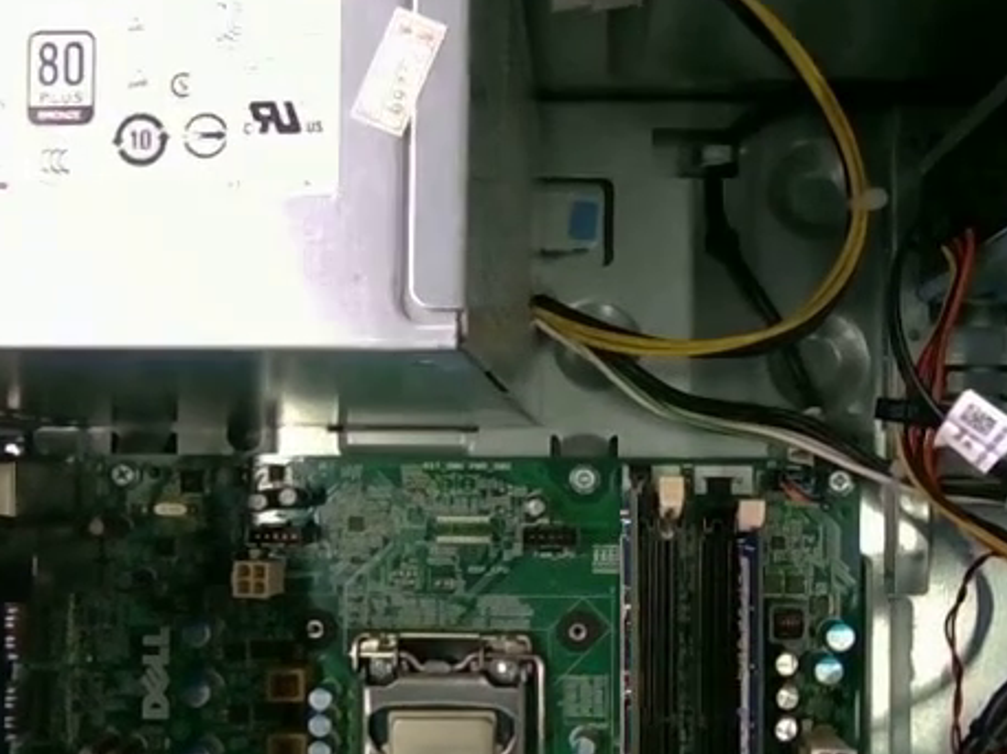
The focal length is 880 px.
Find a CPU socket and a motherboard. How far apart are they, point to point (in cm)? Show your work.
CPU socket: pixel (445, 693), depth ≈ 24.1 cm
Motherboard: pixel (324, 680), depth ≈ 24.6 cm
Difference across the image ≈ 3.5 cm
Depth difference = 24.6 - 24.1 = 0.5 cm
Distance = √(difference across the image² + depth difference²) = √(3.5² + 0.5²) = 3.5 cm
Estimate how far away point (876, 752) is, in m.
0.258
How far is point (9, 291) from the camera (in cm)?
10.9
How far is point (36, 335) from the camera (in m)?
0.109
